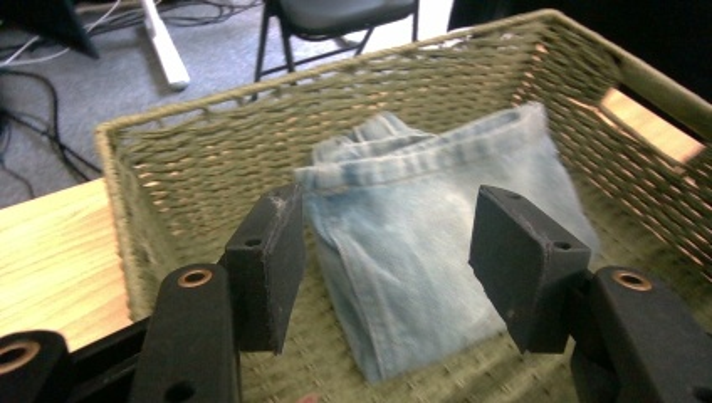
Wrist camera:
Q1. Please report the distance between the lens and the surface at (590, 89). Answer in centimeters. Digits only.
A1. 32.9

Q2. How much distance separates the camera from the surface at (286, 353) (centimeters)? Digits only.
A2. 24.8

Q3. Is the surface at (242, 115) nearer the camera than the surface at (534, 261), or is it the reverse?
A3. surface at (534, 261)

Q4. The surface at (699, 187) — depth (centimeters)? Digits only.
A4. 28.0

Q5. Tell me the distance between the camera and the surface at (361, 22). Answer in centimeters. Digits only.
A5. 93.1

